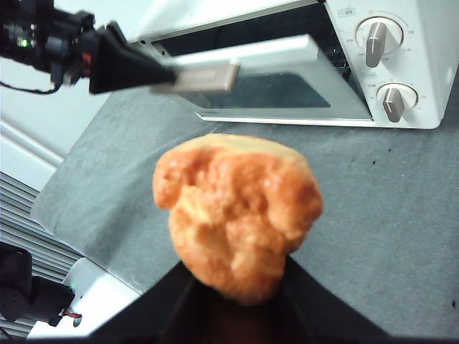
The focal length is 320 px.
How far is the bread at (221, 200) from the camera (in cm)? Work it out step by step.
Physical span ≈ 4.4 cm
Edge pixels: (157, 163), (299, 246)
Span in pixels = sqrt((299 - 157)^2 + (246 - 163)^2) = 164 px
Distance from the camera = focal length * physical span / span in pixels = 320 * 4.4 / 164 = 8.6 cm
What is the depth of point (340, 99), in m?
0.360
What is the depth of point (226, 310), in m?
0.090
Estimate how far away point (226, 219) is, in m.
0.081
